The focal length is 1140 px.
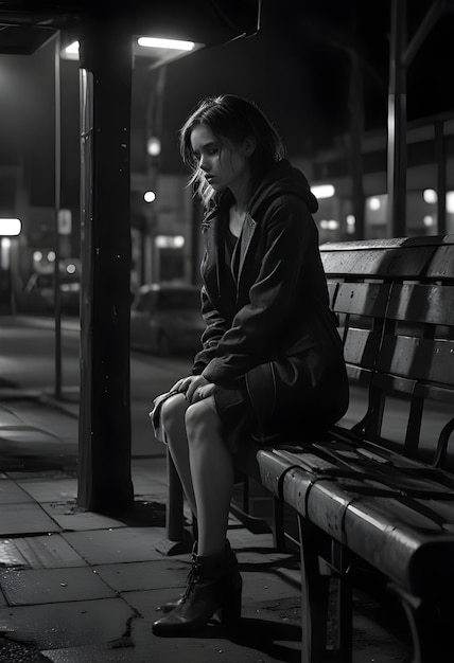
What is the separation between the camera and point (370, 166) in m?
24.5

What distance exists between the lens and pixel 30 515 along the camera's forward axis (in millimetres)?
5480

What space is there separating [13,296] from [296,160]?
1645 cm

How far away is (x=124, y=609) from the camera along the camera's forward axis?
3963 millimetres

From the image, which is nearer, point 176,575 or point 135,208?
point 176,575

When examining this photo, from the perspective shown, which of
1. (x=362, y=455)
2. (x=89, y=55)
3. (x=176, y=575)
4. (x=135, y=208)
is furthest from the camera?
(x=135, y=208)

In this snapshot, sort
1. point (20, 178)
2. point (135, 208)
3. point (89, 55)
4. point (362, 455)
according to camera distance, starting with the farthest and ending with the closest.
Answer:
point (20, 178) → point (135, 208) → point (89, 55) → point (362, 455)

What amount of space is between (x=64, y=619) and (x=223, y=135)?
1731mm

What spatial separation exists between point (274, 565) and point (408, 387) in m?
1.11

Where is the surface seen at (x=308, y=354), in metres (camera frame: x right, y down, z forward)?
(0.26, 0.07, 3.62)

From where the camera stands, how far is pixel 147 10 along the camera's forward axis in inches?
212

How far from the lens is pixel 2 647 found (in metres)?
3.54

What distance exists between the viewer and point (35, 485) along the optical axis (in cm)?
629

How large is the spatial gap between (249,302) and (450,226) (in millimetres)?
31092

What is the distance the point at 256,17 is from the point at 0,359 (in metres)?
13.7

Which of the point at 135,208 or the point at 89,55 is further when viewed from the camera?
the point at 135,208

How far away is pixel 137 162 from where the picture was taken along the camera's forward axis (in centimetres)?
4406

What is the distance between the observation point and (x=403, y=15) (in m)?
8.29

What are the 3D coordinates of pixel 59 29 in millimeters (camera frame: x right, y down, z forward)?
(-820, -1487, 5582)

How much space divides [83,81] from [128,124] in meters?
0.33

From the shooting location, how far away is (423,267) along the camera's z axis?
392cm

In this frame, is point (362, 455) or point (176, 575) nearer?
point (362, 455)

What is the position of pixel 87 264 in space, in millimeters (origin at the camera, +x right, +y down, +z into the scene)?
(-681, -329, 5547)
